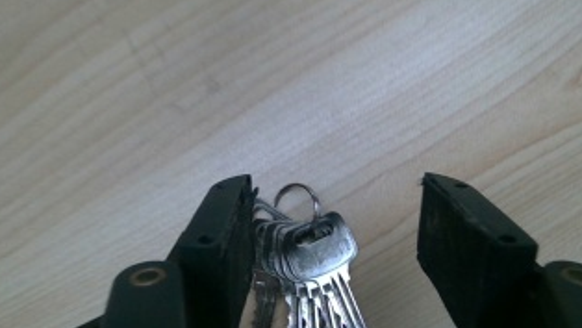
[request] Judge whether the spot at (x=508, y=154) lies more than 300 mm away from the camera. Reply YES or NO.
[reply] NO
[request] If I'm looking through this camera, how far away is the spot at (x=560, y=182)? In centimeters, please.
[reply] 14.1 cm
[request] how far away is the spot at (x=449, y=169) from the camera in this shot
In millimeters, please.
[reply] 145 mm
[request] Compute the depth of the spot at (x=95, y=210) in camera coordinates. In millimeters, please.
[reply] 153 mm
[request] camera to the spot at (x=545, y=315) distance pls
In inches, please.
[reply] 2.4 in
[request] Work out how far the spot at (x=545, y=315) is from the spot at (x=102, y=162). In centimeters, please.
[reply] 14.9 cm
